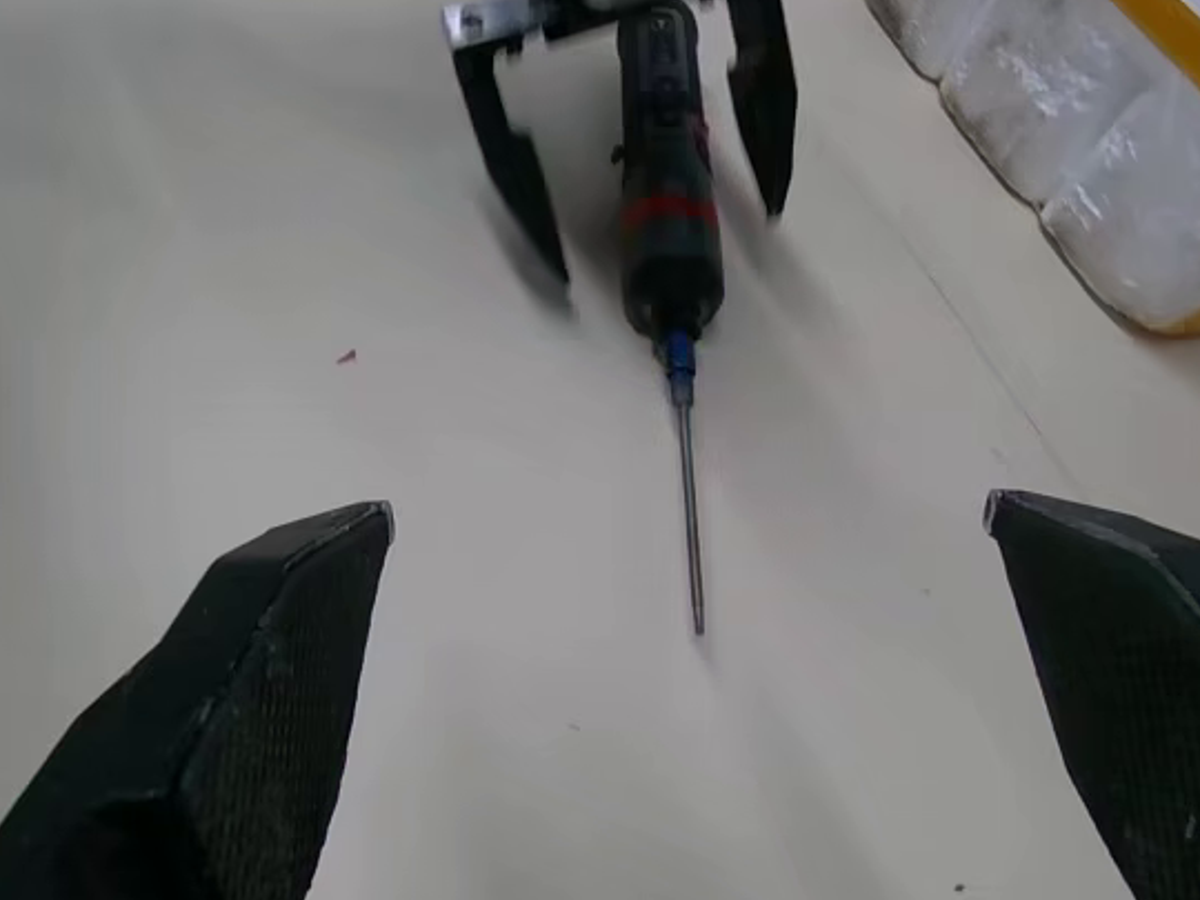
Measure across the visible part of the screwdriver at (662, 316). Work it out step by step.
True size ≈ 2.8 cm
Opposite edges: (628, 318), (715, 315)
Size in the image = √((715 - 628)² + (318 - 315)²) = 87 px
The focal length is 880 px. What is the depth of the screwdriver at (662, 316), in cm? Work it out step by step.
Distance from the camera = focal length · true size / size in the image = 880 · 2.8 / 87 = 28.3 cm
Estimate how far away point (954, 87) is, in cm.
39.4
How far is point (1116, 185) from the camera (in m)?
0.336
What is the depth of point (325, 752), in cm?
8.0
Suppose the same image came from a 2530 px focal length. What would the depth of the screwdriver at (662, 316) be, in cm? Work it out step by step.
Distance from the camera = focal length · true size / size in the image = 2530 · 2.8 / 87 = 81.4 cm
